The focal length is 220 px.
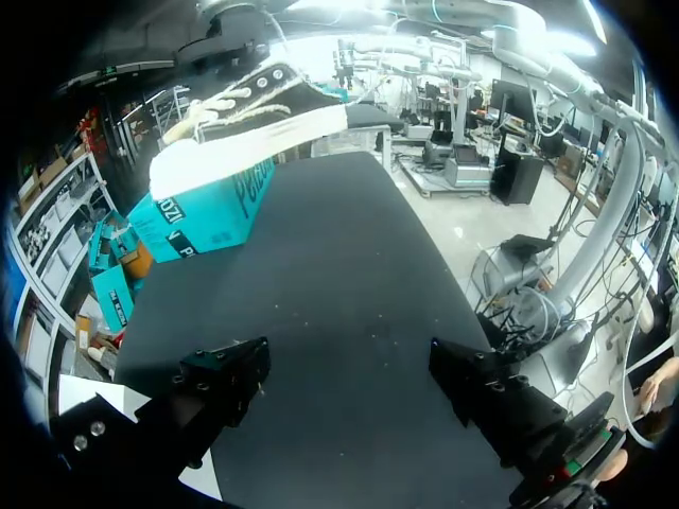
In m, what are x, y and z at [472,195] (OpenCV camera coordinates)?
(1.143, -0.650, 1.836)

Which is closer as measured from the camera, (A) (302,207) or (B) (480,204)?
(A) (302,207)

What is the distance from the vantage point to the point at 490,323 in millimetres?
883

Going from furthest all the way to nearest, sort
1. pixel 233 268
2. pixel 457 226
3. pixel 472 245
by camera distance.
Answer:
1. pixel 457 226
2. pixel 472 245
3. pixel 233 268

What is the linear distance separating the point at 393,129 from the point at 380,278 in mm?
1216

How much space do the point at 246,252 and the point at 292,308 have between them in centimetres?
17.3

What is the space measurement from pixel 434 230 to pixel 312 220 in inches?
49.59

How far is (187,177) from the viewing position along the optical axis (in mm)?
146

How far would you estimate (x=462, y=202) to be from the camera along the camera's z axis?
1770 millimetres

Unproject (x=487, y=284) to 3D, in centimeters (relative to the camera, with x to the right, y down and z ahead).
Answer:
(66.0, 9.9, 94.8)

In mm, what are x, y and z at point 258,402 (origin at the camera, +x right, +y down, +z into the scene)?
(-116, 172, 224)

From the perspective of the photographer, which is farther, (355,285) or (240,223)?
(240,223)

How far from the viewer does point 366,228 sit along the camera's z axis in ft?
1.42

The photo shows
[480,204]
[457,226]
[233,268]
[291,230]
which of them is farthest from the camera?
[480,204]

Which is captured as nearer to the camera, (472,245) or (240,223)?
(240,223)

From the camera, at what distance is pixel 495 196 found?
1.81 meters

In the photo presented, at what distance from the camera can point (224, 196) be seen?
1.131 feet

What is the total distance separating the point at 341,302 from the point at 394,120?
1.32 m

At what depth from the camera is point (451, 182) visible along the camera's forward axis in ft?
5.88

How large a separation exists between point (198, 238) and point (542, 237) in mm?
2254

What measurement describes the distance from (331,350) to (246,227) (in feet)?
1.05

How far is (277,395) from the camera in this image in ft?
0.76

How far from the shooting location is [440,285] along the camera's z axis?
32.8 cm
